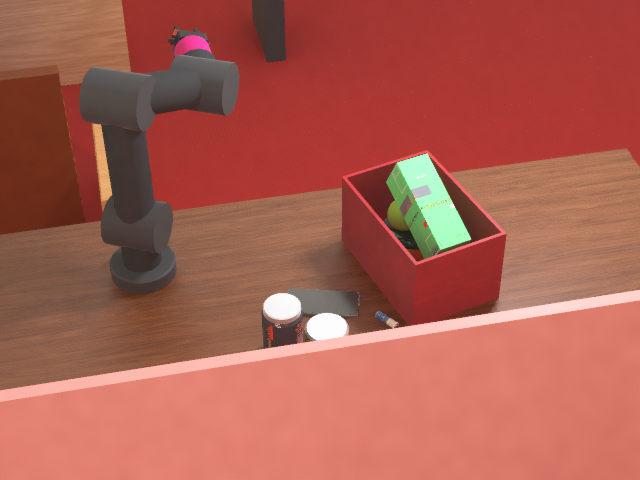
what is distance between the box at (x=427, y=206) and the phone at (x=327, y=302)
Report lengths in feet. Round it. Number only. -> 1
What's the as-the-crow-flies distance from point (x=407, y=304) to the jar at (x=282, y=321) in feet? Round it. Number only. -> 1
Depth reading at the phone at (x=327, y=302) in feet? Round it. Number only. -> 8
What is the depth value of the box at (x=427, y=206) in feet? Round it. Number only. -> 8
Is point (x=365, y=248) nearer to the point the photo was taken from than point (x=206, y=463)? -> No.
